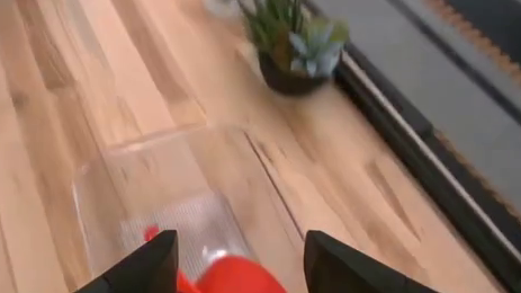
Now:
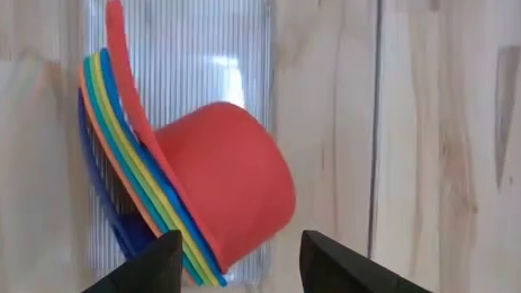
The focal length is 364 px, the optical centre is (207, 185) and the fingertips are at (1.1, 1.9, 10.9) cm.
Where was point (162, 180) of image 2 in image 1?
out of view
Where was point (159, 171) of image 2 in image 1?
out of view
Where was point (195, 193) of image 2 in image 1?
out of view
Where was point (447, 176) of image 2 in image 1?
[383, 248]
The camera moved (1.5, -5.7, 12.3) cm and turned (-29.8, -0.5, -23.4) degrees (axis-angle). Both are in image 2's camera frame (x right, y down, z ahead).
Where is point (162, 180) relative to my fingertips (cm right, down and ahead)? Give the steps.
Same point in image 1: out of view, so can't triangulate
Estimated depth ≈ 15.7 cm
Right of the camera = (x − centre x) × depth ÷ focal length = (162 − 207) × 15.7 ÷ 364 = -1.9 cm
Down from the camera = (y − centre y) × depth ÷ focal length = (180 − 185) × 15.7 ÷ 364 = -0.2 cm
Offset = (right, down, depth) − fingertips = (-1.9, -0.2, 15.7) − (1.1, 1.9, 10.9) = (-3.0, -2.1, 4.8) cm
Between the fingers? no
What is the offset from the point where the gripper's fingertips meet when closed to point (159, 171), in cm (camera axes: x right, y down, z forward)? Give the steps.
Same point in image 1: out of view, so can't triangulate
Estimated depth ≈ 15.7 cm
Right of the camera = (x − centre x) × depth ÷ focal length = (159 − 207) × 15.7 ÷ 364 = -2.1 cm
Down from the camera = (y − centre y) × depth ÷ focal length = (171 − 185) × 15.7 ÷ 364 = -0.6 cm
Offset = (right, down, depth) − fingertips = (-2.1, -0.6, 15.7) − (1.1, 1.9, 10.9) = (-3.2, -2.5, 4.8) cm
Between the fingers? no
